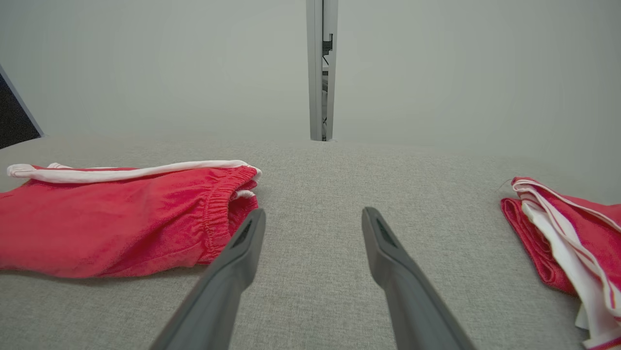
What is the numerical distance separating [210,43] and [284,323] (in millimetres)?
672

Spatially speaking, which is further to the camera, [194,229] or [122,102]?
[122,102]

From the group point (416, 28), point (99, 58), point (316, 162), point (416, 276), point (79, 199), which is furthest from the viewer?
point (99, 58)

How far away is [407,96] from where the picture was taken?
0.607 meters

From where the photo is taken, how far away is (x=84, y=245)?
0.580 feet

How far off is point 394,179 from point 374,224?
0.218 m

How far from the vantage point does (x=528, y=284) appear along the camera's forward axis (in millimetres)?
178

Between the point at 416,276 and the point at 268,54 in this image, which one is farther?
the point at 268,54

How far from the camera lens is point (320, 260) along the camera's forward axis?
0.637 ft

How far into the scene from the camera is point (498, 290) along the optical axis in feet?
0.572

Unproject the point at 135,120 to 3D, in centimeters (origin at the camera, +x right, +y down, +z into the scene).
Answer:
(-54.6, -22.9, 73.6)

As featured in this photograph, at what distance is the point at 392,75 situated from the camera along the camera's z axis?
58.4 cm

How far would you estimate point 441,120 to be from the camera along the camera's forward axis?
62.3 centimetres

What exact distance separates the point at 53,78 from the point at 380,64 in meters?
0.960

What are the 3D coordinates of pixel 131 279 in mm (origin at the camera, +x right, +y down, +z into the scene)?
(-138, 66, 182)

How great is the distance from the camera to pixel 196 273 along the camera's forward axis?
0.185 m

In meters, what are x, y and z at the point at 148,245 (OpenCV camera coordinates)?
(-0.117, 0.038, 0.172)

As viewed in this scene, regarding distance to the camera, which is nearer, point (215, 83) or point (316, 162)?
point (316, 162)

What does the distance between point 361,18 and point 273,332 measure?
62.6cm

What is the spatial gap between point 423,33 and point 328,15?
0.218 metres

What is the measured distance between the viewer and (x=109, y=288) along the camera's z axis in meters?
0.176

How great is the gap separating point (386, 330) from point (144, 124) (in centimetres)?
87.1

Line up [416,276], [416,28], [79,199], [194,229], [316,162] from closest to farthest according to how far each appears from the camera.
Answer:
[416,276]
[194,229]
[79,199]
[316,162]
[416,28]
